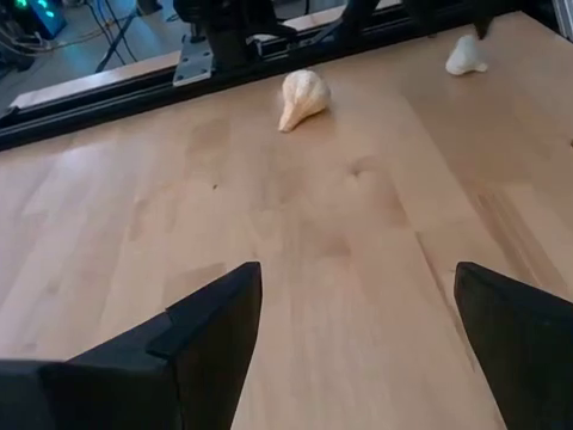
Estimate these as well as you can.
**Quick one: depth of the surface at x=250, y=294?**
Estimated at 9.2 cm.

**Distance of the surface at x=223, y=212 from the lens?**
33.7 cm from the camera.

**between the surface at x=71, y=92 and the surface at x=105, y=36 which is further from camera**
The surface at x=105, y=36 is the farther one.

